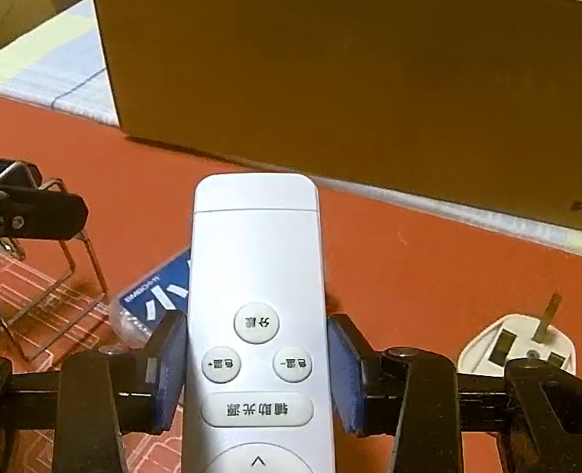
Find the depth of the surface at [416, 339]. Report lengths in centimeters. Number only.

24.8

Say how far the surface at [409, 120] is from the surface at [557, 246]. Report lengths in centimeters. Number only.

10.6

Report the depth value at the surface at [409, 120]. Report lengths in centimeters. Number only.

28.3

